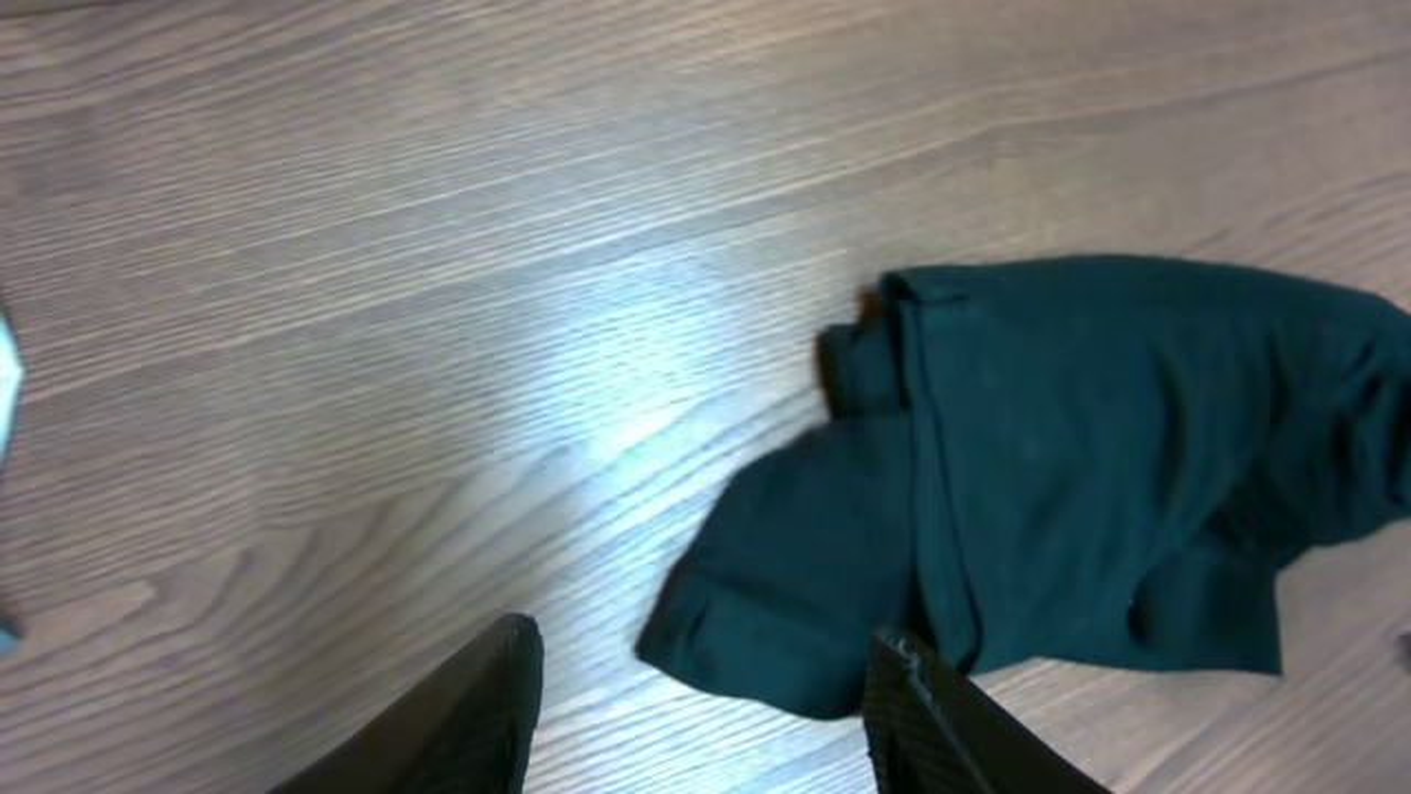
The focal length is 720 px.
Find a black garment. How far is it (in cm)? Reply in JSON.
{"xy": [1118, 428], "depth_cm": 39.5}
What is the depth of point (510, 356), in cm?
35.4
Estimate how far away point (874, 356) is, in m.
0.368
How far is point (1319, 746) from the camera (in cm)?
45.3
